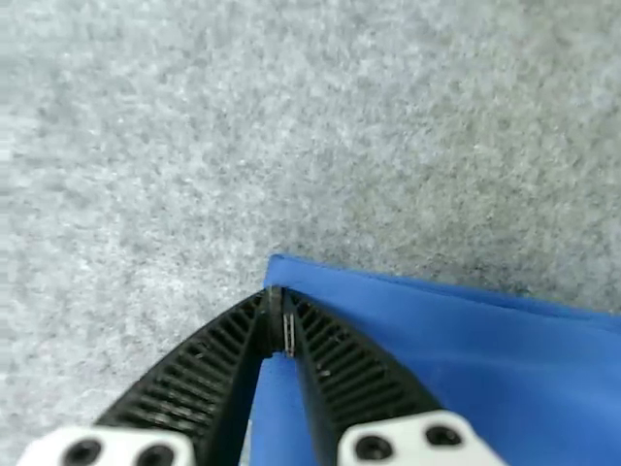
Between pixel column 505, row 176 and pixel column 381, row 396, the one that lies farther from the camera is pixel column 505, row 176.
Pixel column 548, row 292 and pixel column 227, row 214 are 105 millimetres apart.
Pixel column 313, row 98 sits 129 millimetres from the camera.
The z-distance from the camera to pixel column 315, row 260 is 139 millimetres.
